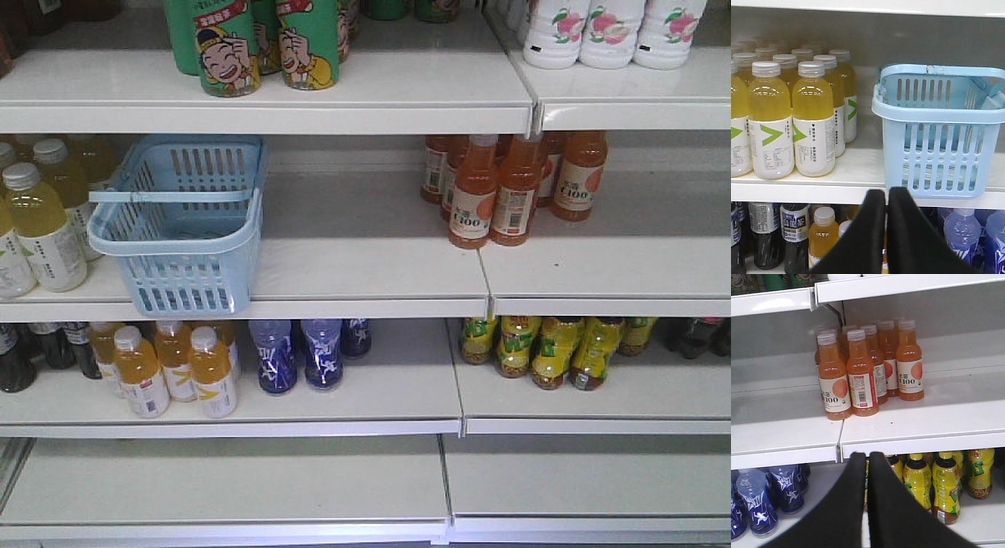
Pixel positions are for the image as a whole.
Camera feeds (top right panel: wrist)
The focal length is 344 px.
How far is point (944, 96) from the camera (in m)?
0.698
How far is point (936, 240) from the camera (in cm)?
8.3
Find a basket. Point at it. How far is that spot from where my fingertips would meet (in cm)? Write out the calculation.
Where the fingertips would meet: pixel (887, 211), depth ≈ 12.0 cm
Basket: pixel (940, 154), depth ≈ 48.6 cm
Forward = object depth - fingertip depth = 48.6 - 12.0 = 36.6 cm
Right of the fingertips ≈ 7.6 cm
Down from the fingertips ≈ 1.0 cm
Total distance = √(forward² + right² + down²) = √(36.6² + 7.6² + 1.0²) = 37.4 cm
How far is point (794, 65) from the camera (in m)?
0.570
